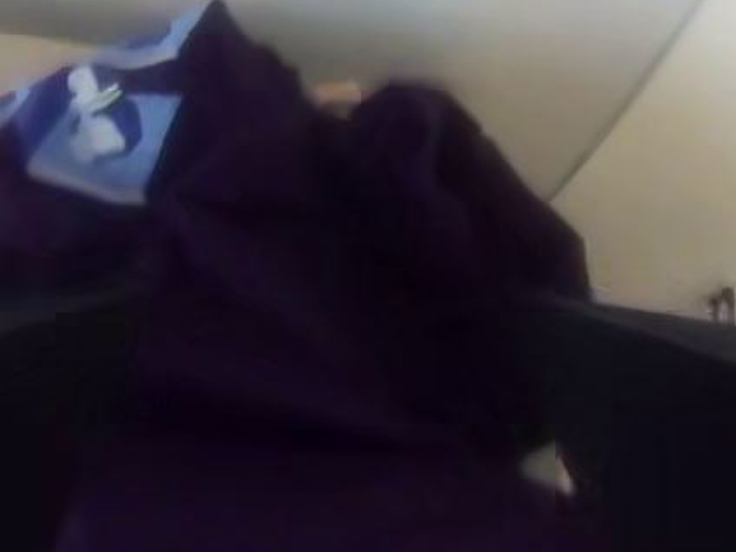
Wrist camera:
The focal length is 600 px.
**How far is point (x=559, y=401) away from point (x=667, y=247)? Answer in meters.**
0.627 m

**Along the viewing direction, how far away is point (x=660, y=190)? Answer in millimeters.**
625 mm

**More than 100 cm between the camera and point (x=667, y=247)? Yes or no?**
no

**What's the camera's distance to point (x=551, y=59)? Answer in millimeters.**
576 mm

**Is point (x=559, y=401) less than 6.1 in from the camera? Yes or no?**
yes

